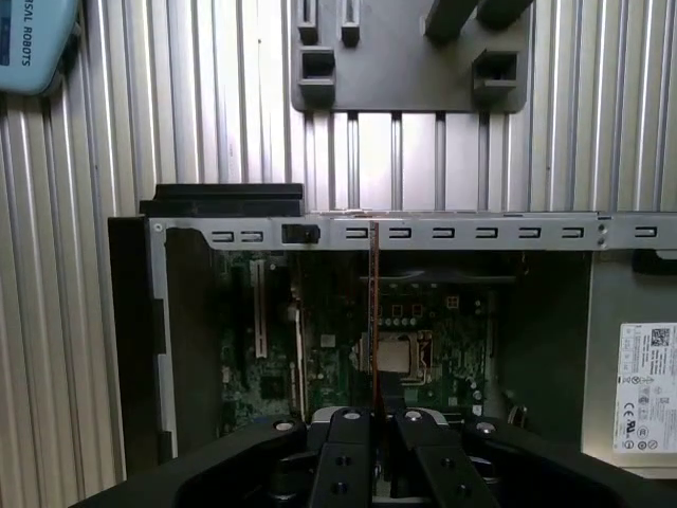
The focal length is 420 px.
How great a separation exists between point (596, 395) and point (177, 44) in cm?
41.7

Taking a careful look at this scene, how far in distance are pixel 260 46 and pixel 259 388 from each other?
310mm

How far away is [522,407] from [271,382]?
0.22m

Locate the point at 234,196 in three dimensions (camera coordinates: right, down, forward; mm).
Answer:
(-61, -36, 243)

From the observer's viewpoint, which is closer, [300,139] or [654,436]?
[654,436]

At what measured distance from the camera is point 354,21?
0.34 m

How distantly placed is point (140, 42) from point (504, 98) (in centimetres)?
32.5

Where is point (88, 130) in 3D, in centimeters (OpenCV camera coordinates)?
(-22.8, -11.6, 37.6)

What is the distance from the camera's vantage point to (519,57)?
32.5cm

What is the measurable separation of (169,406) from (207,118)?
0.25 meters

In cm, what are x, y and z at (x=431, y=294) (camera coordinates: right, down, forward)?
(8.3, 3.3, 37.7)

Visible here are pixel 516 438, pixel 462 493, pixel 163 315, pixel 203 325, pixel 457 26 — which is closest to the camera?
pixel 462 493

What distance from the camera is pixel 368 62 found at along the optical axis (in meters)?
0.36

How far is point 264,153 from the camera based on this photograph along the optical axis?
0.38 meters

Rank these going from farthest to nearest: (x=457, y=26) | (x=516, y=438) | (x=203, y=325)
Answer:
(x=457, y=26), (x=203, y=325), (x=516, y=438)

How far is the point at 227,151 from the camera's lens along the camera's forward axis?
14.84 inches

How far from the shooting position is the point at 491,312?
0.38m

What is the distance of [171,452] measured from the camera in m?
0.23

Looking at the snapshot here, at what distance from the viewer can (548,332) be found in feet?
0.92

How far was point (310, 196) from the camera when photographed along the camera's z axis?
381mm

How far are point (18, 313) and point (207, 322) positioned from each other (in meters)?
0.21

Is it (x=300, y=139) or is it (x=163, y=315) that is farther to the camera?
(x=300, y=139)

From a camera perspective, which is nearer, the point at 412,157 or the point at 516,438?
the point at 516,438
